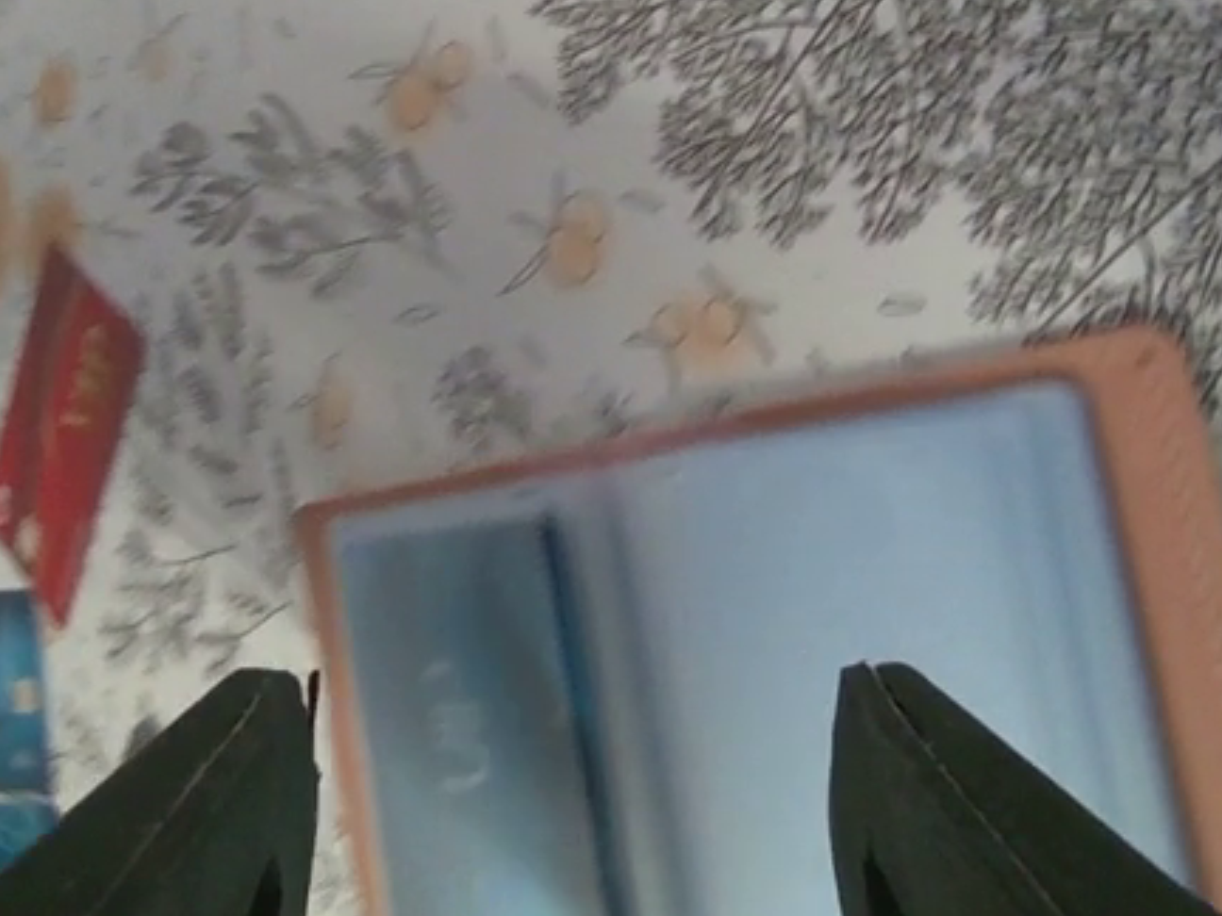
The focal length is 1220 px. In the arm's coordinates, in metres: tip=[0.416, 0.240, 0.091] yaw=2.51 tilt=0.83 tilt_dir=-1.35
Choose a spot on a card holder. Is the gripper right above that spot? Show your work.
Card holder: pixel (827, 631)
Where the gripper would land: (973, 600)
Error right in the picture ≈ -0.019 m
Error up in the picture ≈ -0.005 m
Picture right, in the arm's axes = (cos(yaw), sin(yaw)) = (cos(2.51), sin(2.51)) = (-0.807, 0.590)
Picture up, in the arm's axes = (-sin(yaw), cos(yaw)) = (-0.590, -0.807)
Move = error right × picture right + error up × picture up = -0.019 × (-0.807, 0.590) + (-0.005) × (-0.590, -0.807) = (0.018, -0.007) m
Goal = tip + move = (0.416, 0.240) + (0.018, -0.007) = (0.434, 0.233) m
Distance to move = √(0.018² + (-0.007)²) = 0.019 m
Lined up (within 0.02 m)? 0.019 < 0.02, so yes
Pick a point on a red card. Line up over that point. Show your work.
Red card: pixel (60, 419)
Where the gripper would land: (973, 600)
Error right in the picture ≈ -0.235 m
Error up in the picture ≈ 0.019 m
Picture right, in the arm's axes = (cos(yaw), sin(yaw)) = (cos(2.51), sin(2.51)) = (-0.807, 0.590)
Picture up, in the arm's axes = (-sin(yaw), cos(yaw)) = (-0.590, -0.807)
Move = error right × picture right + error up × picture up = -0.235 × (-0.807, 0.590) + 0.019 × (-0.590, -0.807) = (0.178, -0.154) m
Goal = tip + move = (0.416, 0.240) + (0.178, -0.154) = (0.594, 0.086) m
Distance to move = √(0.178² + (-0.154)²) = 0.235 m
Already lined up (within 0.02 m)? 0.235 ≥ 0.02, so no
